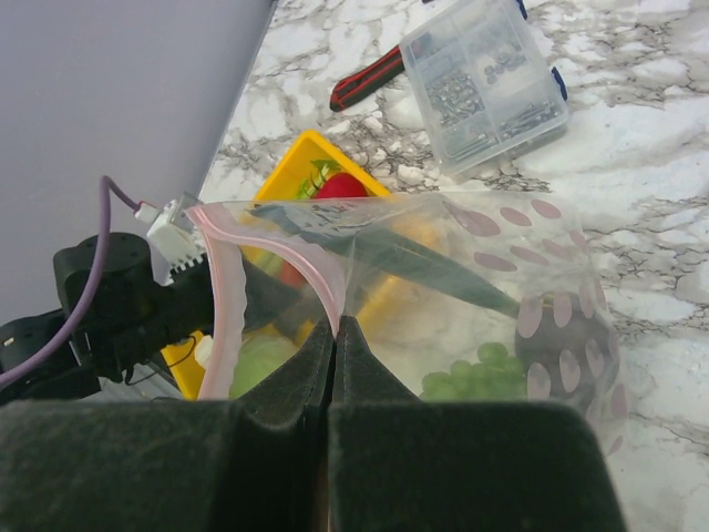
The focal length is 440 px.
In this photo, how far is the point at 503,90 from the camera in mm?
481

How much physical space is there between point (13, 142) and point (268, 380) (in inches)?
26.61

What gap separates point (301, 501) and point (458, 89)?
529 mm

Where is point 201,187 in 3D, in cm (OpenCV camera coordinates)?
(-28.6, -14.7, 79.3)

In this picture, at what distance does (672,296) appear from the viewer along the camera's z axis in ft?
1.208

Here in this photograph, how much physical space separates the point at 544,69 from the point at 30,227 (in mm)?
695

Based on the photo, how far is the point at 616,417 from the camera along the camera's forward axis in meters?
0.364

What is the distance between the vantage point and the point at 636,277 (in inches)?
15.17

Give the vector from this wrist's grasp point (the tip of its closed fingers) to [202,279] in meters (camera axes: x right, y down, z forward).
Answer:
(-0.150, -0.008, 0.288)

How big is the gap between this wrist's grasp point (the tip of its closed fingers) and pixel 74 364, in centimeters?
30.8

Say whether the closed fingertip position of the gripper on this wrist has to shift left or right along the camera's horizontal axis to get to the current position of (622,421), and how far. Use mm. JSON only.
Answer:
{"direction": "right", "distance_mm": 231}

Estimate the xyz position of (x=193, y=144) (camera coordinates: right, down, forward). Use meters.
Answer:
(-0.290, -0.219, 0.766)

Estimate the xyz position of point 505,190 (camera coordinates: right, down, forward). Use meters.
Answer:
(0.160, -0.084, 0.467)

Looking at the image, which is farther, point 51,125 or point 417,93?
point 51,125

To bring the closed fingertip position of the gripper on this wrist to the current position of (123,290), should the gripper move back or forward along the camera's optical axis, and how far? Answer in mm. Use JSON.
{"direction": "forward", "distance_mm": 197}

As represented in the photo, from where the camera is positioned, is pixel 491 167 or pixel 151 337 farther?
pixel 491 167

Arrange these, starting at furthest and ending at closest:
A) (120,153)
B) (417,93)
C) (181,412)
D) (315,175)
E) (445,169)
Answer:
(120,153)
(315,175)
(417,93)
(445,169)
(181,412)

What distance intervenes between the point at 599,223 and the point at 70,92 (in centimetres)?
69.2

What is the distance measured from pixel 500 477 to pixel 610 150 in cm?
47.5

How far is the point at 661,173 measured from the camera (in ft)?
1.290

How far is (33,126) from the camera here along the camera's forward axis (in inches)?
22.90

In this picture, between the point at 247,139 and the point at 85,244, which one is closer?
the point at 85,244

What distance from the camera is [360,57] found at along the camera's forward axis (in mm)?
624

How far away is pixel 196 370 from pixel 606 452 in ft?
1.604

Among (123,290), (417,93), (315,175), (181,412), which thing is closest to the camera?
(181,412)

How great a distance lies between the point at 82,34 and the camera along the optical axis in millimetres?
596

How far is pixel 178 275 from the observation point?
0.442 meters
